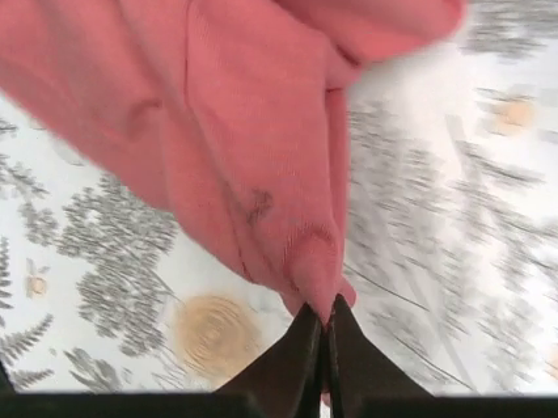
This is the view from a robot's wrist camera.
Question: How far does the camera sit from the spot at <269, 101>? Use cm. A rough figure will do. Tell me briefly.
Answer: The estimated depth of the spot at <269, 101> from the camera is 18 cm.

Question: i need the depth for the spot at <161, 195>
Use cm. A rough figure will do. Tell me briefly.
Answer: Seen from the camera, the spot at <161, 195> lies at a depth of 23 cm.

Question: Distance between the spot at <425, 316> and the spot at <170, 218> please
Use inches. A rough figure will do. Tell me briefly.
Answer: The estimated distance from the spot at <170, 218> to the spot at <425, 316> is 5 in.

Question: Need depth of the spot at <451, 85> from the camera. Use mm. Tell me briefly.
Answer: The spot at <451, 85> is at a depth of 207 mm.

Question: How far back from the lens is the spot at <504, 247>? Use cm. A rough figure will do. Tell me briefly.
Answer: The spot at <504, 247> sits 21 cm from the camera.

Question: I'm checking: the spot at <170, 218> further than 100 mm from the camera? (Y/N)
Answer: Y

